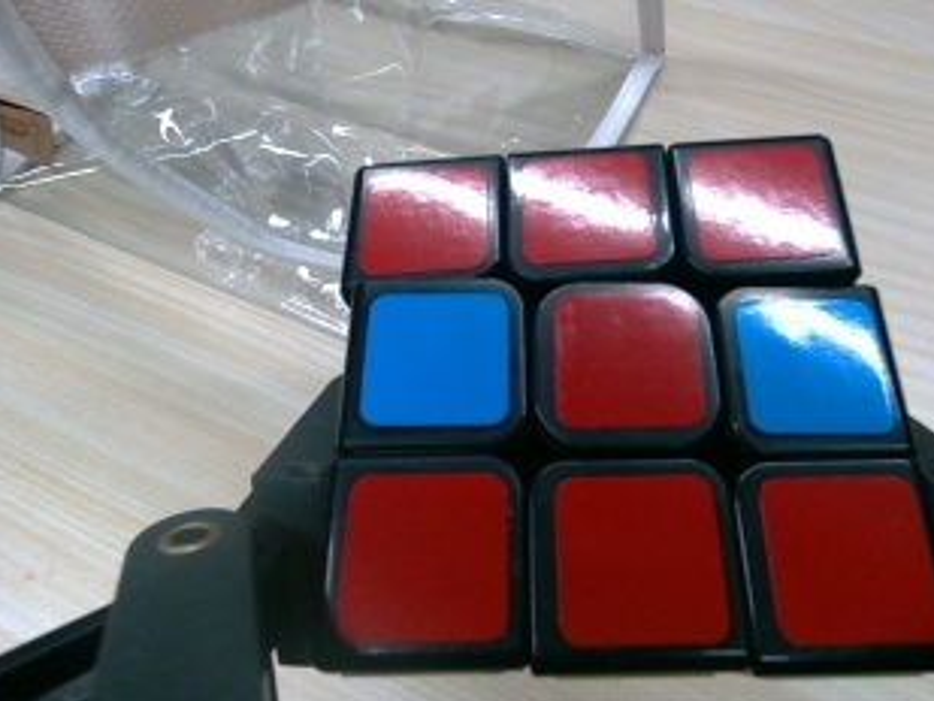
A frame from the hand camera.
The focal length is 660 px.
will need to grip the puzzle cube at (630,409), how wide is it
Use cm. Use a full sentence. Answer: In reality, the puzzle cube at (630,409) is 6.4 cm wide.
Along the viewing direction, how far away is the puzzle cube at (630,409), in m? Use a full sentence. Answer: The depth of the puzzle cube at (630,409) is 0.073 m.
